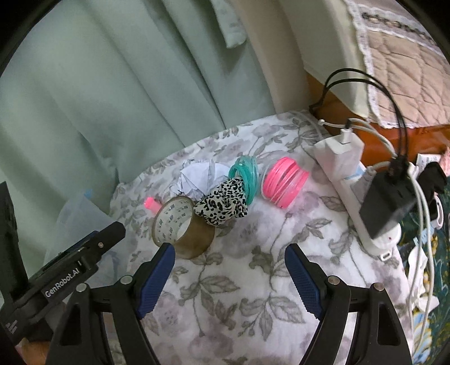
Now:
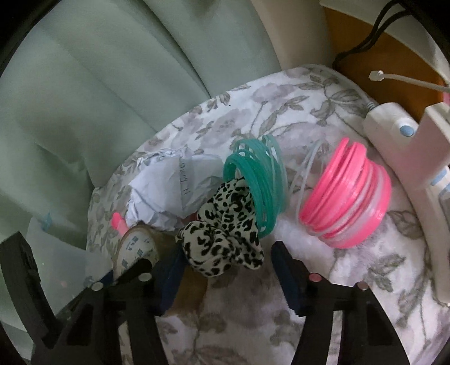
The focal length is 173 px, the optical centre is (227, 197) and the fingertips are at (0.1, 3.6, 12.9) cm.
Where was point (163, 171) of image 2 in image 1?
[199, 167]
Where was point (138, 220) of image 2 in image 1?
[181, 192]
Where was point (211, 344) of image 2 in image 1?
[212, 273]
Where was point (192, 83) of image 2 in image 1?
[214, 117]
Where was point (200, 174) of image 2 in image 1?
[218, 173]
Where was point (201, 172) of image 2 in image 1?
[218, 172]
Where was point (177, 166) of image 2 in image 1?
[207, 166]
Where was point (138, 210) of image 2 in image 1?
[183, 186]
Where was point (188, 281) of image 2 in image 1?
[202, 230]
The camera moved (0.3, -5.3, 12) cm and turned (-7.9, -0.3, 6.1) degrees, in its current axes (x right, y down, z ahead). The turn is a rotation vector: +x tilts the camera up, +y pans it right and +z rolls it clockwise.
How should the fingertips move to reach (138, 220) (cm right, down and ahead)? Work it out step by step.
In image 1: (181, 192)
Lens distortion: significant, but it mostly cancels in the depth
With the camera's turn undone = (181, 192) rotated by (7.9, 0.3, -6.1) degrees = (180, 173)
Shift in y = 173 - 220 = -47 px
Pixels from centre = 173 - 197 = -24 px
Depth = (focal length * move down - pixels from centre * move ahead) / shift = (173 * (-5.3) - (-24) * 12) / (-47) = (-916.9 - (-288)) / (-47) = -628.9 / (-47) = 13.4 cm
Right of the camera ≈ -7.7 cm
Down from the camera ≈ 2.0 cm
Offset = (right, down, depth) - fingertips = (-7.7, 2.0, 13.4) - (0.1, 3.6, 12.9) = (-7.8, -1.6, 0.5) cm
Would the fingertips close on that exact spot? no
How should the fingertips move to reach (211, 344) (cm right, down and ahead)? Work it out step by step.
In image 1: (212, 273)
Lens distortion: too large to triangulate
Depth by eye ≈ 11.0 cm
Right of the camera ≈ -1.4 cm
Down from the camera ≈ 12.8 cm
Offset = (right, down, depth) - fingertips = (-1.4, 12.8, 11.0) - (0.1, 3.6, 12.9) = (-1.5, 9.2, -1.9) cm
Would the fingertips close on that exact spot? no
